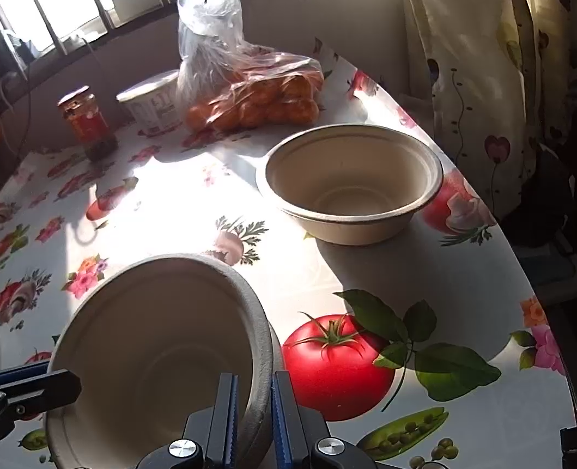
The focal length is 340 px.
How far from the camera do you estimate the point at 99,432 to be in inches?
5.21

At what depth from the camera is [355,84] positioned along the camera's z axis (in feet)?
1.443

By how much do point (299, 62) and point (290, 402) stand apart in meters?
0.442

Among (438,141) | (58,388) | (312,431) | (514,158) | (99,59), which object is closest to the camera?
(312,431)

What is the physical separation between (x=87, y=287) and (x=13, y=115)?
74.7 centimetres

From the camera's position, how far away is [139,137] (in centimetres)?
55.3

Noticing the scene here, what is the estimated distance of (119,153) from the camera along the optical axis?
0.517m

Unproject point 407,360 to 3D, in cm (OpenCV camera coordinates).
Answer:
(6.9, 6.8, 17.1)

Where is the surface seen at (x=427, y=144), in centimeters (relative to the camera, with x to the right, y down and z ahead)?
(13.4, -9.1, 29.6)

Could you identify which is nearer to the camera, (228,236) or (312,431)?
(312,431)

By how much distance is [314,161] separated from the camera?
0.921 ft

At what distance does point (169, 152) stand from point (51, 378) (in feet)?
1.268

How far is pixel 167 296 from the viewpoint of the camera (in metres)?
0.172

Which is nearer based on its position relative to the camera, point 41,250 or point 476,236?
point 476,236

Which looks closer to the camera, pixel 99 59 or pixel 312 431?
pixel 312 431

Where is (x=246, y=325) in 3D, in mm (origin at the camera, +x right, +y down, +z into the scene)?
(-17, 37, 131)

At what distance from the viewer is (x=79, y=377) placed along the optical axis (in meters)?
0.136

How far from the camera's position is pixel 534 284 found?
0.538 meters

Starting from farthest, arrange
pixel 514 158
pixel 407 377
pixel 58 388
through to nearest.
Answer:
pixel 514 158
pixel 407 377
pixel 58 388

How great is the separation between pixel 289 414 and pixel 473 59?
51.0cm

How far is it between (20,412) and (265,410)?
0.116 m

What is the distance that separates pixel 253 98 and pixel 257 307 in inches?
13.92

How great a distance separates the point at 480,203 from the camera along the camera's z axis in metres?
0.231
